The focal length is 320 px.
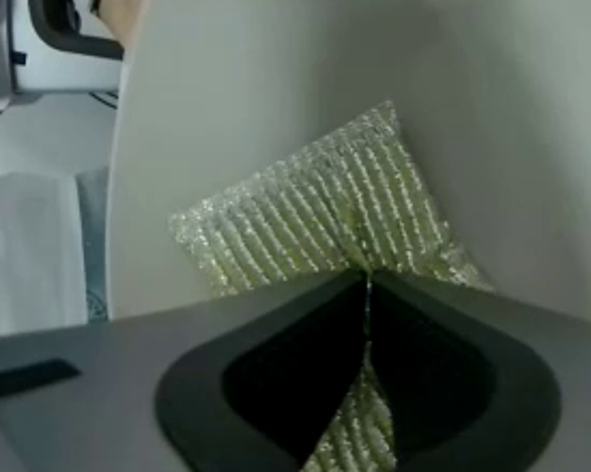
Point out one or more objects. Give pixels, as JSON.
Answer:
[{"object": "yellow-green scrubber", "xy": [310, 211]}]

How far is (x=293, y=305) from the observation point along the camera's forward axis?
100mm

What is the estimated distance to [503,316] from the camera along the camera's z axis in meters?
0.079

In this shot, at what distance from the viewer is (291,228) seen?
0.416ft

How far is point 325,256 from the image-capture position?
0.417 feet

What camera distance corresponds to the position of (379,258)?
4.85 inches

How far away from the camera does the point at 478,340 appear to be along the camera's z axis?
0.238ft
